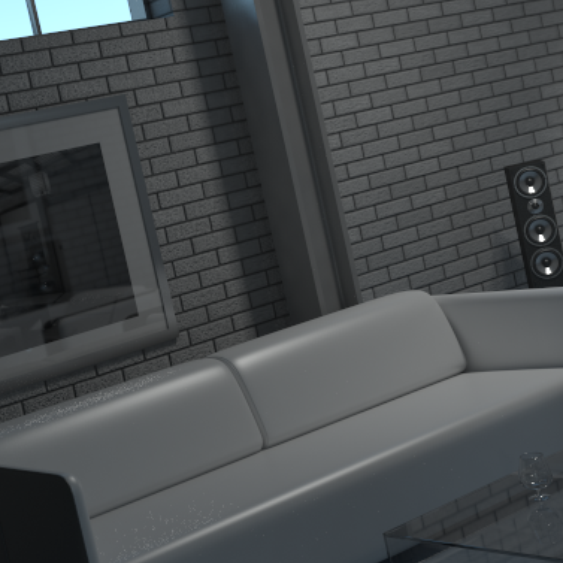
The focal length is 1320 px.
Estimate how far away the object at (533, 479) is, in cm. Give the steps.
Opposite edges: (524, 453), (544, 500)
Real span ~ 13.9 cm
Apparent span = sqrt((544 - 524)**2 + (500 - 453)**2) = 51 px
Distance from the camera = focal length * real span / apparent span = 1320 * 13.9 / 51 = 359.8 cm
